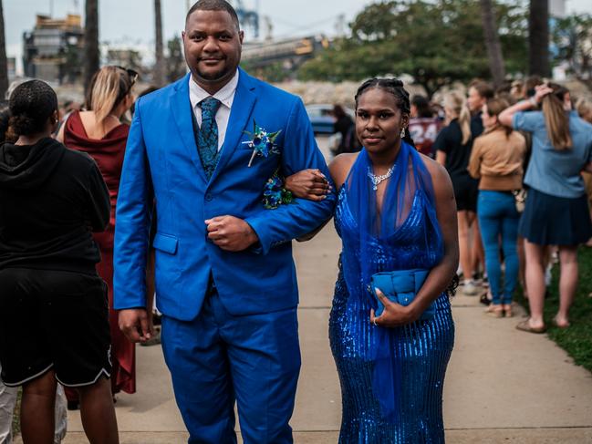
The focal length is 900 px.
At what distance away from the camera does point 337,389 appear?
5.93 metres

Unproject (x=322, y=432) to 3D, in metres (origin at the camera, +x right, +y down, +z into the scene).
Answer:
(0.15, 1.22, 5.19)

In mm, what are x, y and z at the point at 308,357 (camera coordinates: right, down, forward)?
(95, 1011, 6684)

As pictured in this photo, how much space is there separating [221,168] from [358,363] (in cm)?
95

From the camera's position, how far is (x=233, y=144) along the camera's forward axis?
3406 mm

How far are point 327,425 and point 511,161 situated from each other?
348 centimetres

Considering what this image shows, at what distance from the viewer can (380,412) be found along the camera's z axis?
356 centimetres

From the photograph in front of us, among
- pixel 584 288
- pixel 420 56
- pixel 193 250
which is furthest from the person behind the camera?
pixel 420 56

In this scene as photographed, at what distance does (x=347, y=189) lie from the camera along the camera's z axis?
141 inches

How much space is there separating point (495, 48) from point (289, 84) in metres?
35.6

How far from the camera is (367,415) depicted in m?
3.61

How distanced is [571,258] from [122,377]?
152 inches

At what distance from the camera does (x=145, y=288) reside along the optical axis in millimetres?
3520

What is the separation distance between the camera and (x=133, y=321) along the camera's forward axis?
3.47 meters

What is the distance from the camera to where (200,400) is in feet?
11.5

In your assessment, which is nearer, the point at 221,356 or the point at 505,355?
the point at 221,356

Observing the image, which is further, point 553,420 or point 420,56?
point 420,56

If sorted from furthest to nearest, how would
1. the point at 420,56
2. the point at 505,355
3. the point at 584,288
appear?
the point at 420,56, the point at 584,288, the point at 505,355

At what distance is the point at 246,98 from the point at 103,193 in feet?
3.19

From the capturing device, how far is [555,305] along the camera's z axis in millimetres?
8303

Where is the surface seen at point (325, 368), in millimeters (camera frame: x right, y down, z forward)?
(208, 1045, 6394)

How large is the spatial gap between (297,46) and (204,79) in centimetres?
6091

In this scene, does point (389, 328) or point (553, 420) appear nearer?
point (389, 328)
